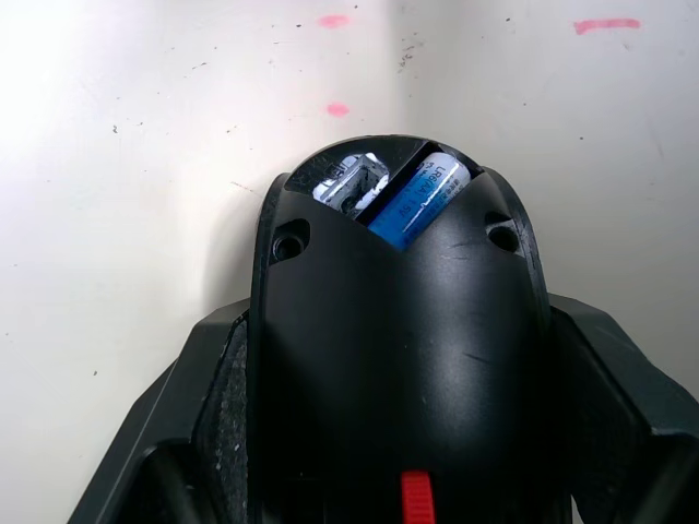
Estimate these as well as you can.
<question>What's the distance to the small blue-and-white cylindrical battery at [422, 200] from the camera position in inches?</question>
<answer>3.5 inches</answer>
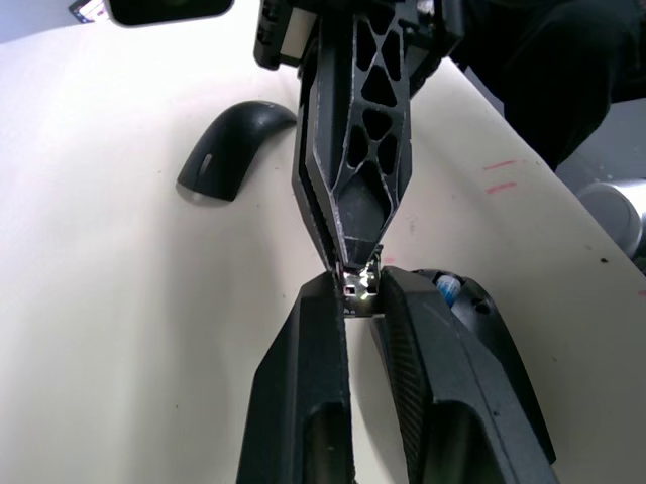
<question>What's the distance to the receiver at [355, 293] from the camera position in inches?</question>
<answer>3.7 inches</answer>
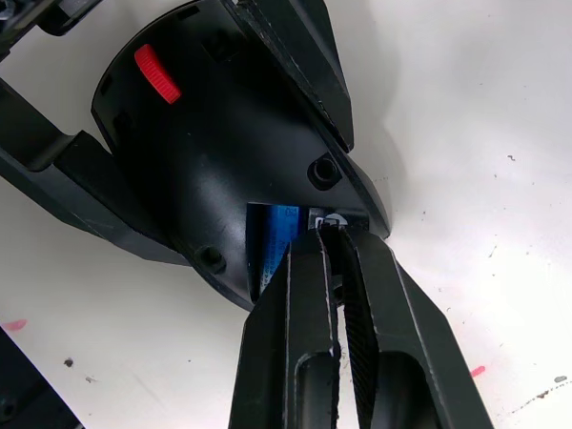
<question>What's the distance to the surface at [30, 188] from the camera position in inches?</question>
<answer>3.6 inches</answer>
